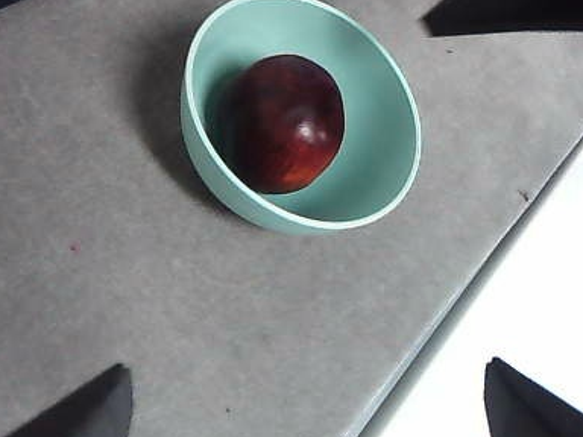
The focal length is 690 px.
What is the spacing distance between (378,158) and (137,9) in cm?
14.6

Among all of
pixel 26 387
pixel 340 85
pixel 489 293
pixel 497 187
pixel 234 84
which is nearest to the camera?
pixel 26 387

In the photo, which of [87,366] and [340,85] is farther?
[340,85]

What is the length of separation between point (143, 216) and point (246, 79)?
79 mm

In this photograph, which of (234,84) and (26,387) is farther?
(234,84)

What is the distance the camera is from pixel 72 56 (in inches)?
13.05

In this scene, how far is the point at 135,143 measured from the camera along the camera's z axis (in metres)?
0.331

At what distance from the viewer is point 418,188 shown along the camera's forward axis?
401 mm

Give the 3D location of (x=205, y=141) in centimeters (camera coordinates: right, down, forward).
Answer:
(-3.6, -3.2, 28.8)

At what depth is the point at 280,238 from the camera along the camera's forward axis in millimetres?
349

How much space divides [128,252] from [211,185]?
0.156 ft

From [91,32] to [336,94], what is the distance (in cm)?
12.4

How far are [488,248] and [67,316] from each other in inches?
9.53

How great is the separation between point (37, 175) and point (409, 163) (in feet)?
0.561

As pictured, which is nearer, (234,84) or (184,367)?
(184,367)

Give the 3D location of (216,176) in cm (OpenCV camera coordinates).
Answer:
(-3.3, -1.8, 30.2)

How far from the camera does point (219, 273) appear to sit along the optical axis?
327mm

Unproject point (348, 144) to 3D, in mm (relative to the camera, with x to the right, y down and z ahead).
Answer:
(31, -40, 369)

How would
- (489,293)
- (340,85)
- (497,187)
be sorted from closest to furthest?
(340,85)
(489,293)
(497,187)

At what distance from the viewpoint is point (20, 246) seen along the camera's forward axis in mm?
291

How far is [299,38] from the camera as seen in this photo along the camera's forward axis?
360 mm

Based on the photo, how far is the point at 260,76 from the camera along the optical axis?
314mm

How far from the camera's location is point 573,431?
9.2 centimetres
